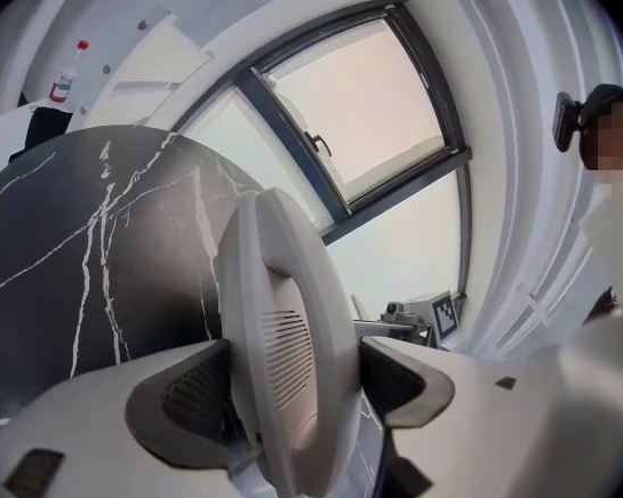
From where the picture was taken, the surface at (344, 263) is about 47.8 in away.
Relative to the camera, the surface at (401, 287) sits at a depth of 58.6 in.
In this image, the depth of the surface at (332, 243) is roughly 42.8 in.
